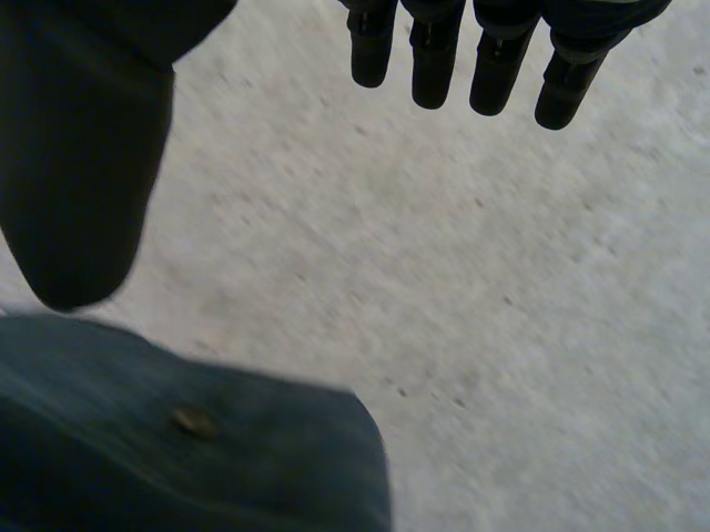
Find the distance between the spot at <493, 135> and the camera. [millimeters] 579
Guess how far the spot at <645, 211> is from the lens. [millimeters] 587
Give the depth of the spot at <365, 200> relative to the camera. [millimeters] 561
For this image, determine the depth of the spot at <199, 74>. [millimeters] 556
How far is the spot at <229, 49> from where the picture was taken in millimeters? 562
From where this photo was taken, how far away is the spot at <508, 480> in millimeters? 548
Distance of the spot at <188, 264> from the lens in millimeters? 540
